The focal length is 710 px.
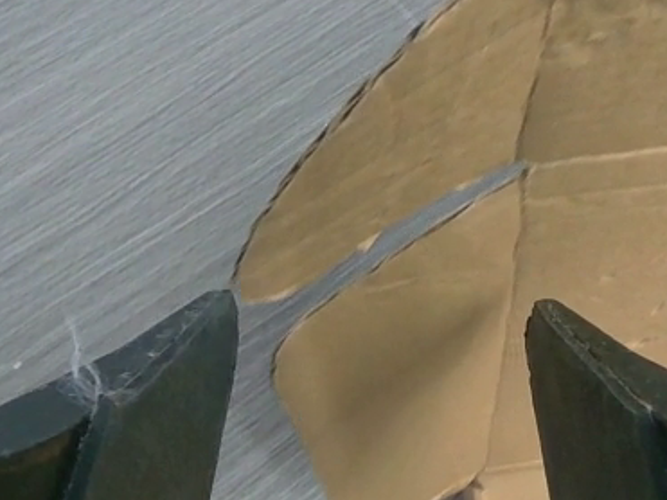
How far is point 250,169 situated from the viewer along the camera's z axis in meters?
0.358

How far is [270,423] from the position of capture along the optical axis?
328 millimetres

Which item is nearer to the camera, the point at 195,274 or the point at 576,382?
the point at 576,382

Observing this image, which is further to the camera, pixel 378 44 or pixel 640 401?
pixel 378 44

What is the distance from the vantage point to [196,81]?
1.208 ft

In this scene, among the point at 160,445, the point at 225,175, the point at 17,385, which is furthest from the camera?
the point at 225,175

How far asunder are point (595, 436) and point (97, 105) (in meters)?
0.322

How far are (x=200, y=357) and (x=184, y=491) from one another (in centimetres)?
2.2

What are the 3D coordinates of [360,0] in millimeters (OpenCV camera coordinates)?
(15, -138, 387)

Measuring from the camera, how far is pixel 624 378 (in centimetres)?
9.5

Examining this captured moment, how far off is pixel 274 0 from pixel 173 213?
0.131m

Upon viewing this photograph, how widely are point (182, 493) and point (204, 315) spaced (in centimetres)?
3.1

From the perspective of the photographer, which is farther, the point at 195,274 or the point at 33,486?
the point at 195,274

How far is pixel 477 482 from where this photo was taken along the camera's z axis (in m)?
0.326

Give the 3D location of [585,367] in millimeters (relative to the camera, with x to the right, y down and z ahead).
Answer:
(37, 17, 102)

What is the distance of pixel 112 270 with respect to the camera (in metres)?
0.341

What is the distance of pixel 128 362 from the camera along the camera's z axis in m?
0.107

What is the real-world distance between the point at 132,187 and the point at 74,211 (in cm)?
2.9

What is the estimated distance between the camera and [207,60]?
1.220 feet

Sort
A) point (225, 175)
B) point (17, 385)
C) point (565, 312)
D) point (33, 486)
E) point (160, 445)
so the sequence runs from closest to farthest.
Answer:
point (33, 486)
point (160, 445)
point (565, 312)
point (17, 385)
point (225, 175)

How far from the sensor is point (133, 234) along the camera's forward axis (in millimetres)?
346

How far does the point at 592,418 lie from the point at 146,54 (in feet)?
1.072

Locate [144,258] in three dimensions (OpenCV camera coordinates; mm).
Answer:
(-89, 4, 344)
